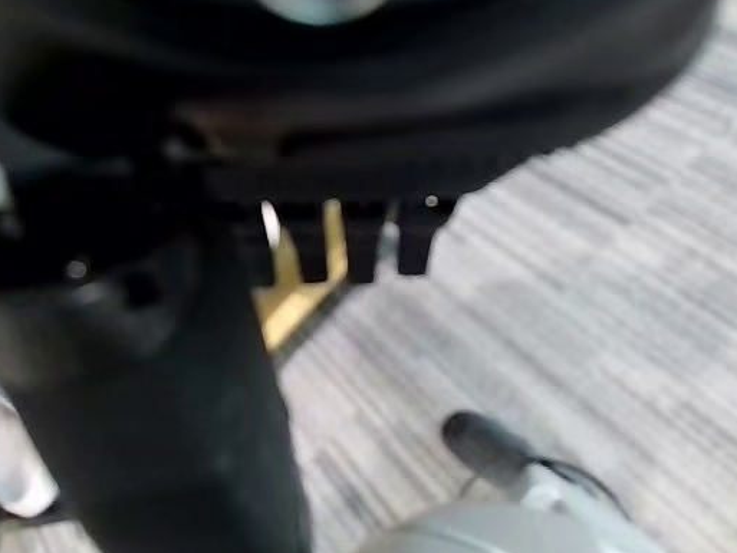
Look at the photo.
1. the camera and the point at (437, 550) more than 3 inches apart?
[1] Yes [2] No
[1] Yes
2. Please report the distance between the lens and the point at (388, 344).
[1] 6.1 inches [2] 24.8 inches [3] 9.7 inches [4] 15.6 inches
[2] 24.8 inches
3. Let me know whether the point at (467, 410) is farther from the camera than 9.2 inches.
[1] Yes [2] No
[1] Yes
4. What is the range offset of the point at (361, 398) behind the point at (642, 444)?
[1] 5.7 inches [2] 2.7 inches
[1] 5.7 inches
5. How far is the point at (316, 366) from where the picture was taken?
[1] 26.4 inches [2] 124.5 inches [3] 74.2 inches [4] 44.2 inches
[1] 26.4 inches
6. Please determine how far apart the point at (642, 444) and the point at (660, 533) are.
[1] 2.3 inches [2] 3.4 inches
[2] 3.4 inches
7. The point at (660, 533) is less than 40 inches from camera, true?
[1] Yes [2] No
[1] Yes
8. Estimate the true distance between the point at (437, 550) and the point at (361, 398).
[1] 9.6 inches [2] 41.9 inches [3] 20.0 inches [4] 87.8 inches
[3] 20.0 inches
